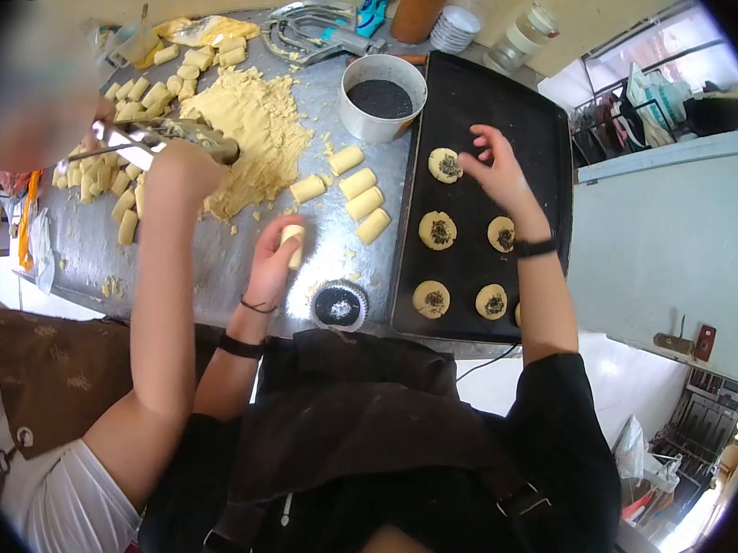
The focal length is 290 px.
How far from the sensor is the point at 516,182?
0.320 metres

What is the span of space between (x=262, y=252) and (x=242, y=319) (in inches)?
3.92

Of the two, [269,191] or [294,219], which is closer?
[294,219]

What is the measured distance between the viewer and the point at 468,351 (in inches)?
22.47

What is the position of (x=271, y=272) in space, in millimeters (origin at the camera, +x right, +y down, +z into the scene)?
(-134, -6, 378)

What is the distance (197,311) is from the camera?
501 mm

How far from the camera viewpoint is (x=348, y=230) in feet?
1.734

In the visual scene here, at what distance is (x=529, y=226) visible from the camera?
317 mm

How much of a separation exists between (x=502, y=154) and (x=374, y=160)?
269 millimetres

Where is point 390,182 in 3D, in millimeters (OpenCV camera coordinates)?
(43, -183, 533)

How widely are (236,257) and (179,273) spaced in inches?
12.74

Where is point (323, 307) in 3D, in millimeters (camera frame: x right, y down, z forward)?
(-86, 59, 531)

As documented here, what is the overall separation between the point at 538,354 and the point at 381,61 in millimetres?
544

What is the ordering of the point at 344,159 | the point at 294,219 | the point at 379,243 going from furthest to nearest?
the point at 379,243 → the point at 344,159 → the point at 294,219

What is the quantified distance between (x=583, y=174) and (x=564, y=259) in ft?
4.110

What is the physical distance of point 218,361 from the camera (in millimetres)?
353

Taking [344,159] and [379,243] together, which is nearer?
[344,159]

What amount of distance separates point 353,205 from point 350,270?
123mm

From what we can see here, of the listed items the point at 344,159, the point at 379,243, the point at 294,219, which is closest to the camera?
the point at 294,219

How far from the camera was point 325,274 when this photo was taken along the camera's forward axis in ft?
1.747

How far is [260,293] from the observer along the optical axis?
37.9 cm

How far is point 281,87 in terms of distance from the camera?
46.8 centimetres
